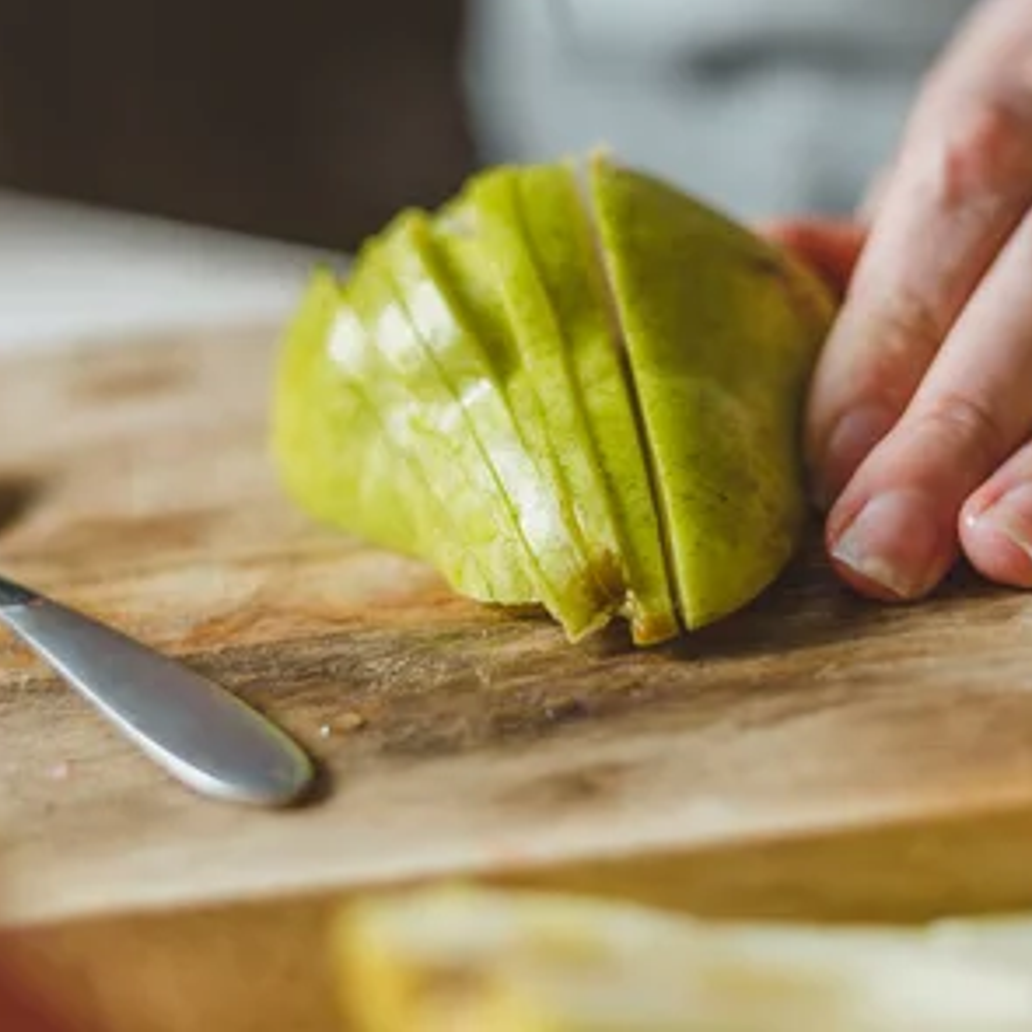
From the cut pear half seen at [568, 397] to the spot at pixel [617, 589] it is 0.029 meters.
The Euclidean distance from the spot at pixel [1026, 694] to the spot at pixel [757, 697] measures 0.032 meters.
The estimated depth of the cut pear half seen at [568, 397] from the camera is 0.499 meters.
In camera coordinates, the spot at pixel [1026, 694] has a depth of 0.460 meters.
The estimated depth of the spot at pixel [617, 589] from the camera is 0.484 meters.
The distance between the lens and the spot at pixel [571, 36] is 0.746 meters.
